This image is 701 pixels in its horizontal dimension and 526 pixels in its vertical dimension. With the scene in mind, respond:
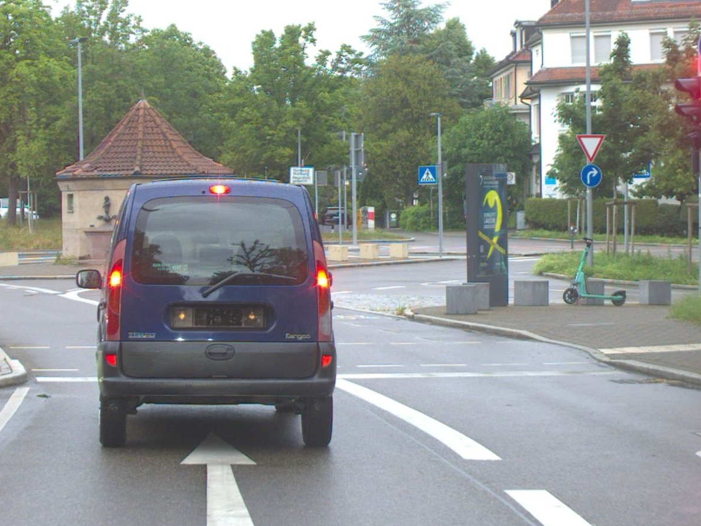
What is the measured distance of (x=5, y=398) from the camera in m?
18.1

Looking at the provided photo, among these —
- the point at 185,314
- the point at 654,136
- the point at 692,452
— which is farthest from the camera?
the point at 654,136

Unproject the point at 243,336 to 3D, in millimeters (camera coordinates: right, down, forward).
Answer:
(-704, 478, 13357)

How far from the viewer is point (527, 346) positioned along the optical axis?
2564cm

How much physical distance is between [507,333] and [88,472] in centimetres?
1617

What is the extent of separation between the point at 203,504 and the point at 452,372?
1041 centimetres

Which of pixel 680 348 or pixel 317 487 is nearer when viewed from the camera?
pixel 317 487

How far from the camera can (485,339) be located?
27051mm

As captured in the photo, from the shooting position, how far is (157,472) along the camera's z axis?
12.9m

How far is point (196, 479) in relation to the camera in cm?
1291

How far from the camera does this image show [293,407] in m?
13.7

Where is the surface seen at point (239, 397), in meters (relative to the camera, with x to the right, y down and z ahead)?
(-0.72, 0.87, 13.23)

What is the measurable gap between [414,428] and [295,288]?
2.50 m

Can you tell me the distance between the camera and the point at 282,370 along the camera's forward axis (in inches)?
526

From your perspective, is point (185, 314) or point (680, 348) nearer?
point (185, 314)

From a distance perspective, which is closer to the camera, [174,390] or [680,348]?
[174,390]

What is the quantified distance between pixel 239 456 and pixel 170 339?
0.96 meters

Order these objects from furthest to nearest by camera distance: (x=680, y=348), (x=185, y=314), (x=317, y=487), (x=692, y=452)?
(x=680, y=348) > (x=692, y=452) > (x=185, y=314) > (x=317, y=487)

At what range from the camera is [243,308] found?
1336cm

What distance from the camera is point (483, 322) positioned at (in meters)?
30.1

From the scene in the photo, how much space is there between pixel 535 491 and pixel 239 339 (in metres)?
2.35

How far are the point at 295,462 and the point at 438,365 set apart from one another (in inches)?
350

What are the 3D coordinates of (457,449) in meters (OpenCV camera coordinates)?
(0.74, 1.28, 14.09)
